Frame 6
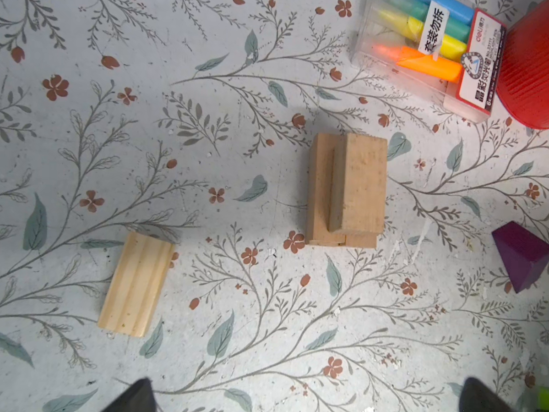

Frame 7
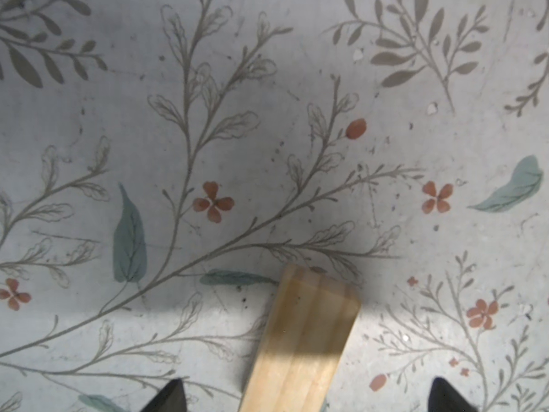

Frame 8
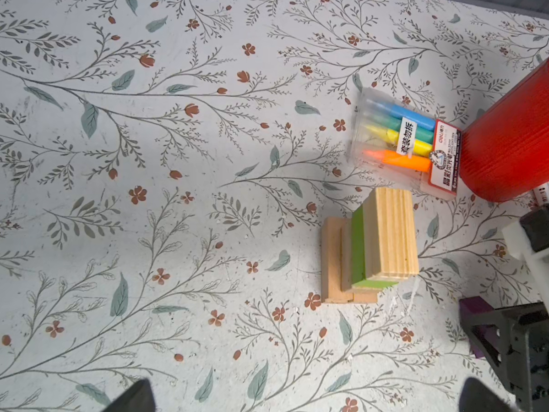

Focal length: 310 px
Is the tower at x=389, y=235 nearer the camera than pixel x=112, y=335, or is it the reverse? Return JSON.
{"estimate": "tower at x=389, y=235"}
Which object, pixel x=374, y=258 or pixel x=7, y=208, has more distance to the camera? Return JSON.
{"estimate": "pixel x=7, y=208"}
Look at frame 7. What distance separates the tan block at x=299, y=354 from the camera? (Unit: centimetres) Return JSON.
{"estimate_cm": 11.0}
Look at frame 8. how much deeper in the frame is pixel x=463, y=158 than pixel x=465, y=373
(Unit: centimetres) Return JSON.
{"estimate_cm": 7.2}
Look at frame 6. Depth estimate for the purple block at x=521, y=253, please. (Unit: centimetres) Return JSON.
{"estimate_cm": 24.5}
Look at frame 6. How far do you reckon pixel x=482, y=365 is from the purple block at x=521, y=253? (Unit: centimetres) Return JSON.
{"estimate_cm": 9.8}
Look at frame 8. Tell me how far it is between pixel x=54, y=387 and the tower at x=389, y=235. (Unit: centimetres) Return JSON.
{"estimate_cm": 28.4}
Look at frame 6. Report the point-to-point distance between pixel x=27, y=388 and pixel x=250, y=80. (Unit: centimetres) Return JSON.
{"estimate_cm": 25.0}
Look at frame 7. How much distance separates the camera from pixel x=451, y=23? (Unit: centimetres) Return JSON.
{"estimate_cm": 10.1}
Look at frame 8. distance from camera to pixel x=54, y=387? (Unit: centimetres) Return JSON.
{"estimate_cm": 25.9}
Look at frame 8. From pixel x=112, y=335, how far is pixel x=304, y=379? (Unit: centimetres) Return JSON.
{"estimate_cm": 17.1}
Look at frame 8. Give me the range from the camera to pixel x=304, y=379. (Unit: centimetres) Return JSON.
{"estimate_cm": 28.0}
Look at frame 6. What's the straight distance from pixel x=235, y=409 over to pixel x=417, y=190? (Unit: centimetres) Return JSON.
{"estimate_cm": 22.0}
